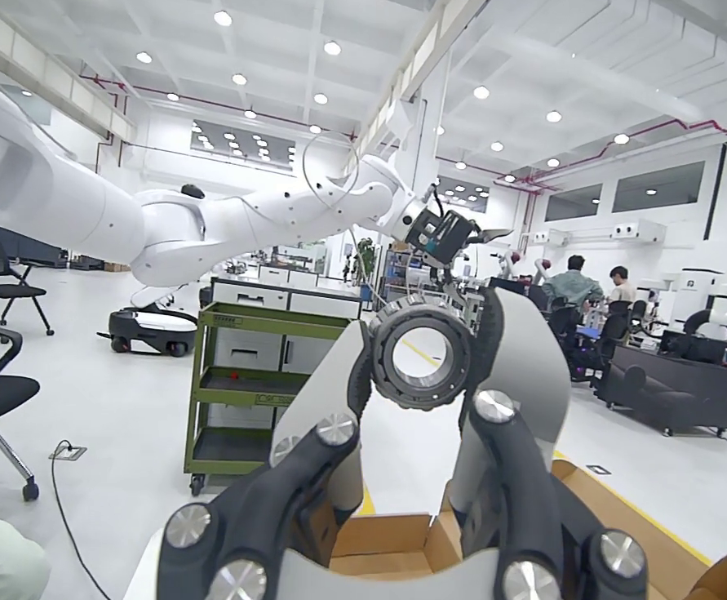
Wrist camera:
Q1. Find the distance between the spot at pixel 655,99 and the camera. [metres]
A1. 3.88 m, roughly.

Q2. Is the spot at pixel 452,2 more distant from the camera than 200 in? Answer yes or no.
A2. no

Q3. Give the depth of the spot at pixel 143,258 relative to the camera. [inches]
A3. Around 21 in.

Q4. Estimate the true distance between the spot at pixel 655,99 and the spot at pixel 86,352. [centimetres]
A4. Looks like 586 cm.

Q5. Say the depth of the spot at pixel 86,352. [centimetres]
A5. It's 306 cm away.

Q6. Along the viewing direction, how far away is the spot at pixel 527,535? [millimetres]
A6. The camera is 60 mm from the spot at pixel 527,535.

